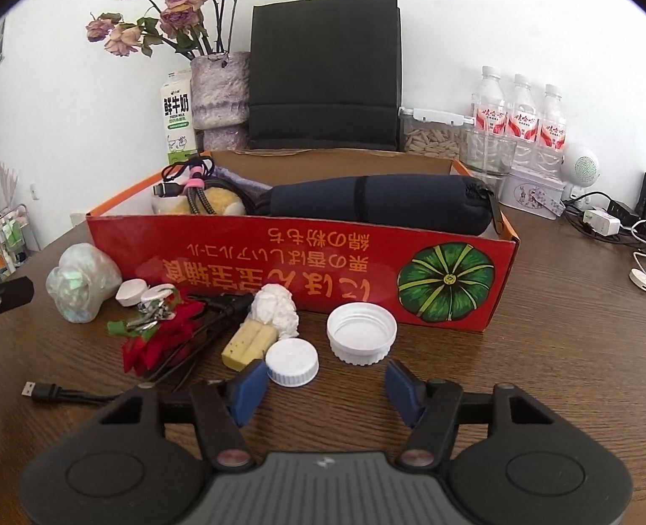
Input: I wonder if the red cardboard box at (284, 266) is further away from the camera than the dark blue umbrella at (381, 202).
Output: Yes
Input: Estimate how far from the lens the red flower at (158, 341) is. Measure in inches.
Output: 5.8 inches or so.
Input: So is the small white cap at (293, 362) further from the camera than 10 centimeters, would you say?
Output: Yes
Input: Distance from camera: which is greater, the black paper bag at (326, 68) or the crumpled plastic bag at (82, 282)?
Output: I think the black paper bag.
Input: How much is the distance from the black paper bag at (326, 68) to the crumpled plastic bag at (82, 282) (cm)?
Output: Around 45.0 centimeters.
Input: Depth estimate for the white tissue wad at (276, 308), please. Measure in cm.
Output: Close to 19.0 centimeters.
